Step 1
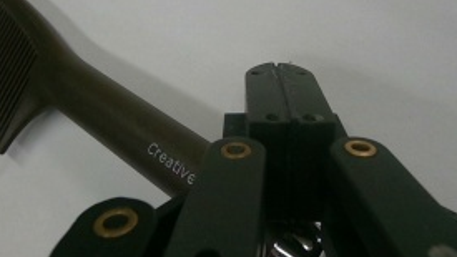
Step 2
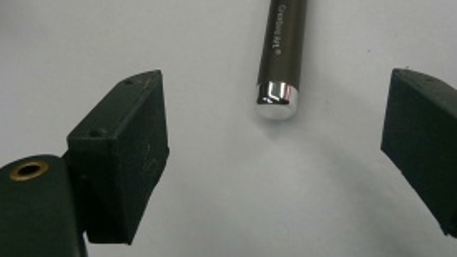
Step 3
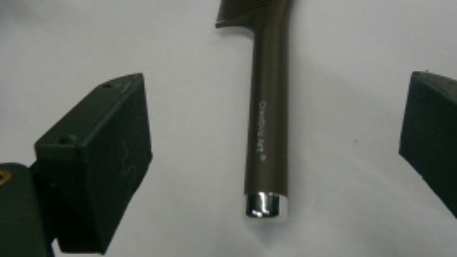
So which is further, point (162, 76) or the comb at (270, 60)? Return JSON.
{"result": "point (162, 76)"}
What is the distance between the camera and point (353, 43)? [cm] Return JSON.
{"result_cm": 17.8}
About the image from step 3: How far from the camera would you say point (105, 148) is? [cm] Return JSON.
{"result_cm": 7.8}
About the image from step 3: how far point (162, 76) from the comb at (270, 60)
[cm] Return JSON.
{"result_cm": 7.6}
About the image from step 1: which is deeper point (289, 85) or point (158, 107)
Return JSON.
{"result": "point (158, 107)"}
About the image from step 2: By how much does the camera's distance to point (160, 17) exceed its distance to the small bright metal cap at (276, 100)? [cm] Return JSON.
{"result_cm": 7.5}
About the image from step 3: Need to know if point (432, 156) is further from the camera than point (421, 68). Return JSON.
{"result": false}
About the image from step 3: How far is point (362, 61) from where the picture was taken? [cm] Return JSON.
{"result_cm": 17.3}
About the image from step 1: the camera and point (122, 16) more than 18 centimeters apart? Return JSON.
{"result": false}
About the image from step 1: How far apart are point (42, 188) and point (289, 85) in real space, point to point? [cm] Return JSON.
{"result_cm": 9.8}
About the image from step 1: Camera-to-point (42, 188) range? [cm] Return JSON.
{"result_cm": 13.4}
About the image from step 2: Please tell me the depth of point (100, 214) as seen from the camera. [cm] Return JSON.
{"result_cm": 7.8}
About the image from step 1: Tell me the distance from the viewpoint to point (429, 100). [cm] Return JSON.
{"result_cm": 9.5}
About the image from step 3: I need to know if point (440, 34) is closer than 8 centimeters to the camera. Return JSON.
{"result": false}
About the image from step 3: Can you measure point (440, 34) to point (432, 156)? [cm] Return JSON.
{"result_cm": 10.1}
